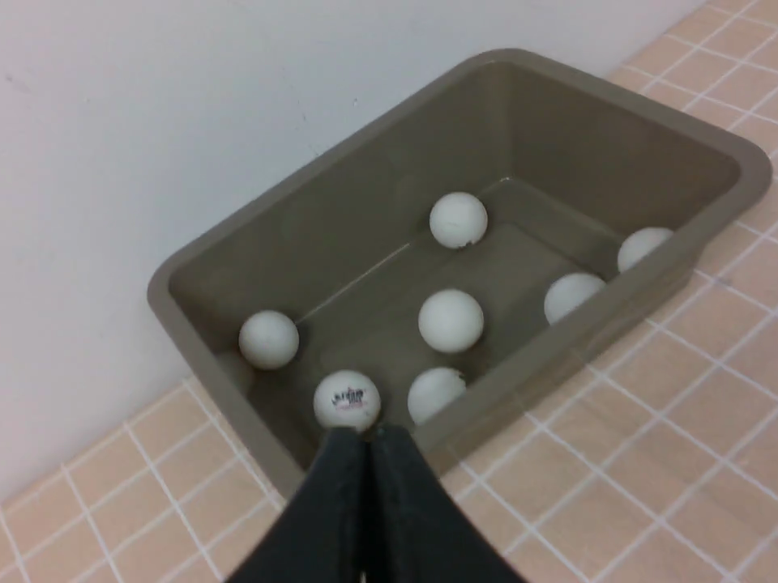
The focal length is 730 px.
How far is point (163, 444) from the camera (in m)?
0.476
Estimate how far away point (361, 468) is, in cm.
9.9
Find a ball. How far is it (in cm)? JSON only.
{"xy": [268, 338], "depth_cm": 46.8}
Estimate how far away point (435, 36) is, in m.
0.486
